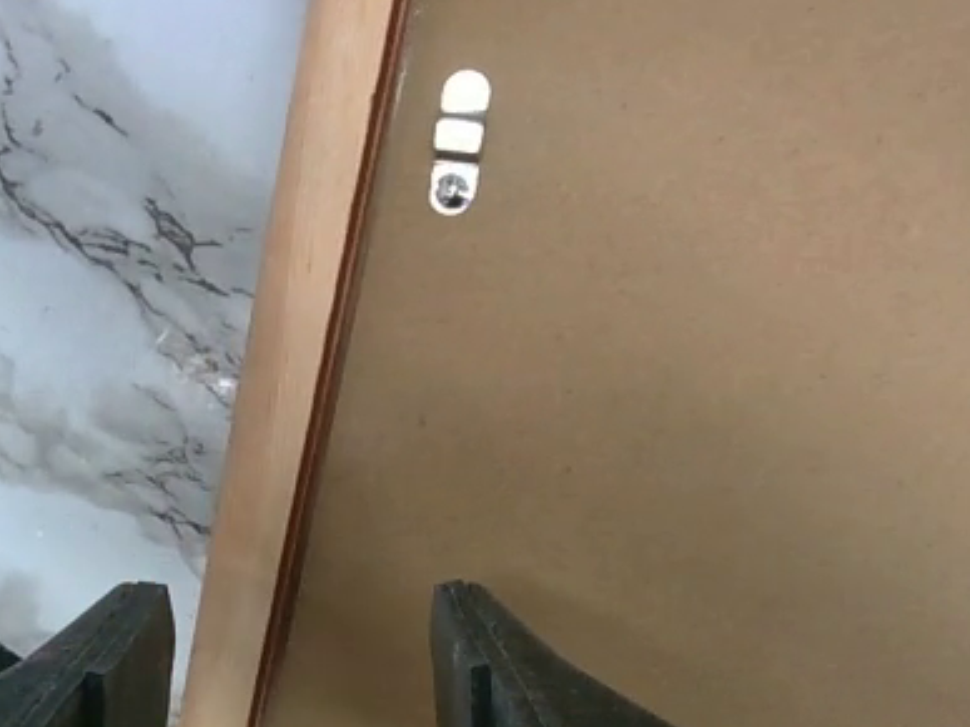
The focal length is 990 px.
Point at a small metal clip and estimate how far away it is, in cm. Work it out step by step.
Pixel: (467, 91)
Edges: (448, 215), (468, 71)
Size in pixels = √((468 − 448)² + (215 − 71)²) = 145 px
Actual size ≈ 2.4 cm
Distance from the camera = focal length × actual size / size in pixels = 990 × 2.4 / 145 = 16.4 cm
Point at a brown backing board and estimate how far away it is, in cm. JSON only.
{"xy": [755, 384], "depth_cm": 16.2}
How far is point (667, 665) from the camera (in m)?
0.173
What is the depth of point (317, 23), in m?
0.165
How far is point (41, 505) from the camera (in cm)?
21.3
